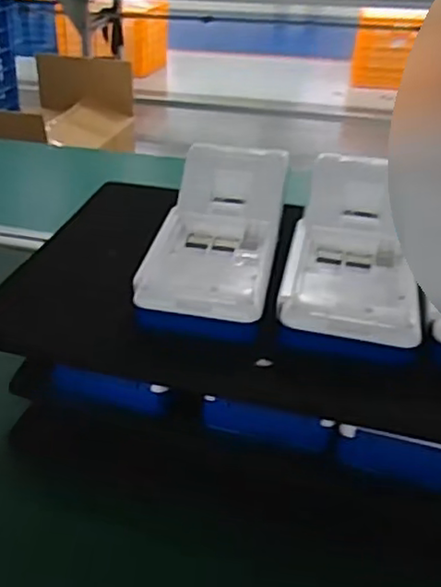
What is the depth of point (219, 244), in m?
0.400
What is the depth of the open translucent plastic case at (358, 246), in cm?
40.8
